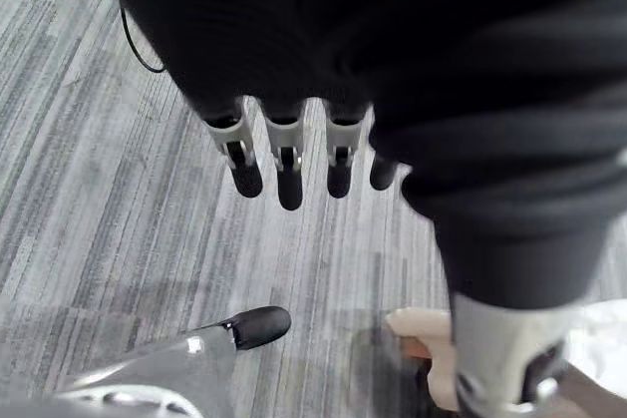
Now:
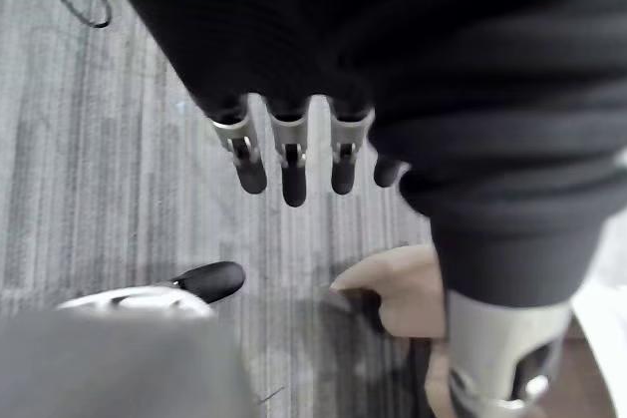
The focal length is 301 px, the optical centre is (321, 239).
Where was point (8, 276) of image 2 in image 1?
[78, 297]
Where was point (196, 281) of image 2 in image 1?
[246, 325]
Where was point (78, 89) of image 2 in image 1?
[176, 140]
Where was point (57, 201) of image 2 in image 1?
[138, 232]
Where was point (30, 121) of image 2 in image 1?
[130, 160]
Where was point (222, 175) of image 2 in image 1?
[285, 226]
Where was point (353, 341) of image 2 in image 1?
[387, 410]
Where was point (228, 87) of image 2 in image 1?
on the gripper
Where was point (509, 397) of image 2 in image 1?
on the gripper
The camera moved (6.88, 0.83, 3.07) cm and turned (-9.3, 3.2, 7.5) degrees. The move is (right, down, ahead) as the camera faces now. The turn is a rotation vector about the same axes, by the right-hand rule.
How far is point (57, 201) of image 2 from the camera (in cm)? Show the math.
Match in image 1: (138, 232)
Lens distortion: small
Without the rotation = (138, 232) rotated by (9.3, -3.2, -7.5) degrees = (109, 208)
Parallax in x = 109 - 57 = 52 px
Pixels from centre = 109 - 321 = -212 px
Depth = (focal length * move right - pixels from centre * move ahead) / parallax = (301 * 6.88 - (-212) * 3.07) / 52 = (2070.88 - (-650.84)) / 52 = 2721.72 / 52 = 52.3 cm
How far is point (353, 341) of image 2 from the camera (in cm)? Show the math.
Match in image 1: (387, 410)
Lens distortion: small
Without the rotation = (387, 410) rotated by (9.3, -3.2, -7.5) degrees = (382, 341)
Parallax in x = 382 - 353 = 29 px
Pixels from centre = 382 - 321 = 61 px
Depth = (focal length * move right - pixels from centre * move ahead) / parallax = (301 * 6.88 - 61 * 3.07) / 29 = (2070.88 - 187.27) / 29 = 1883.61 / 29 = 65.0 cm
